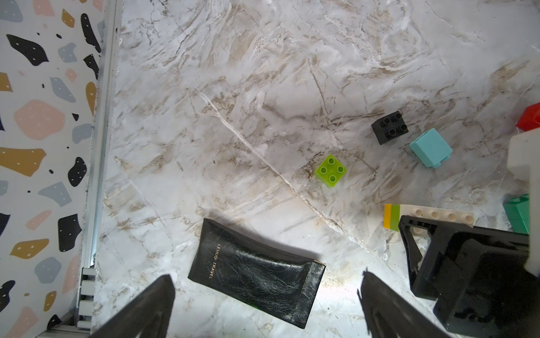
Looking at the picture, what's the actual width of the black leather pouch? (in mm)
79
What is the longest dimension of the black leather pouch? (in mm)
169
